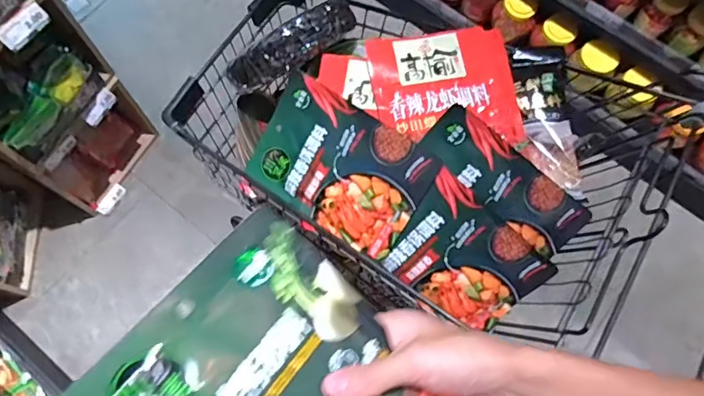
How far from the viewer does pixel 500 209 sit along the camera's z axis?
623 mm

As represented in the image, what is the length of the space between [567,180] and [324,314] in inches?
16.52

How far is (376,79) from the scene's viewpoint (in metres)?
0.681

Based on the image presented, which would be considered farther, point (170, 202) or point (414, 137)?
point (170, 202)

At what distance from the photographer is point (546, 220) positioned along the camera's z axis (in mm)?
634

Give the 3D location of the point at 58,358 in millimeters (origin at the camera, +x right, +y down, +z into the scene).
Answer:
(-734, 401, 1257)

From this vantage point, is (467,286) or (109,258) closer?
(467,286)

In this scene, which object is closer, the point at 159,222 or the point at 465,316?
the point at 465,316

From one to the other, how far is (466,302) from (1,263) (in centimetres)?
116.6

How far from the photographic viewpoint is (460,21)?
1425 mm

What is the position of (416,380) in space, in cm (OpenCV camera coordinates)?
(4.3, 12.2, 33.4)

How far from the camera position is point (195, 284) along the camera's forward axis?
1.147 feet

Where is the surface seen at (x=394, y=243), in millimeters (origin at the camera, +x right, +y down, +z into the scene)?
(54, 58, 645)

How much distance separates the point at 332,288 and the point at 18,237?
1259mm

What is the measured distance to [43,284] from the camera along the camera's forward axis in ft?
4.349

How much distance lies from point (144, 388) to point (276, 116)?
0.433 metres

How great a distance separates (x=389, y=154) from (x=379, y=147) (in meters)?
0.017

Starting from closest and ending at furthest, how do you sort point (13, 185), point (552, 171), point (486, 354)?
point (486, 354)
point (552, 171)
point (13, 185)

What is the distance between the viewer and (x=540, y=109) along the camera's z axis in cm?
67.2

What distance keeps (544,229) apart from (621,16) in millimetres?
784

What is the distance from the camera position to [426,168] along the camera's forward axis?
612 mm

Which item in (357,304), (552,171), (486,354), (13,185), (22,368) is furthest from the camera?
(13,185)

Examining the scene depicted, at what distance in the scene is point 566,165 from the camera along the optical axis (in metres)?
0.652
